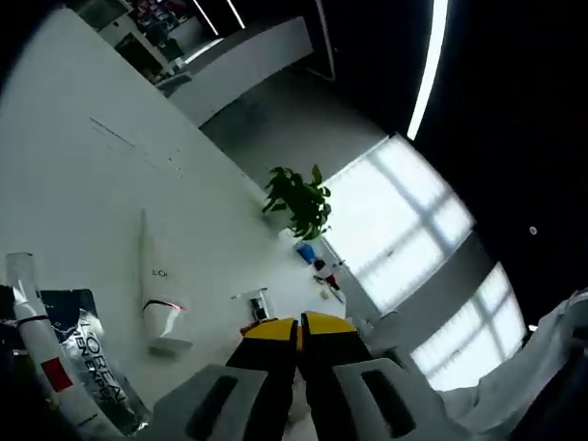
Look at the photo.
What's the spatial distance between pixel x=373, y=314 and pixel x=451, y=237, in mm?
Looks like 1393 millimetres.
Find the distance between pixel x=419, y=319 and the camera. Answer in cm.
About 189.6 centimetres.
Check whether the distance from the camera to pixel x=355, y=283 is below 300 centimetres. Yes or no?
yes
